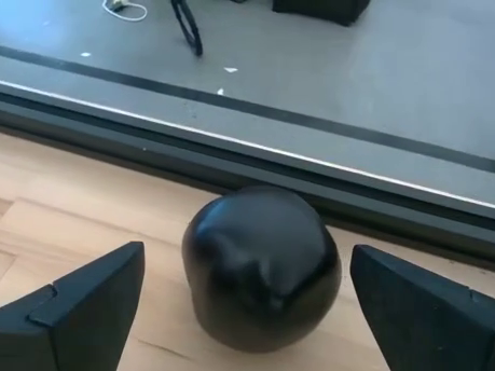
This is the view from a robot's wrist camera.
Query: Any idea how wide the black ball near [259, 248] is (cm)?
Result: 5.2 cm
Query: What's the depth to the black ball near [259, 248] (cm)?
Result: 11.2 cm
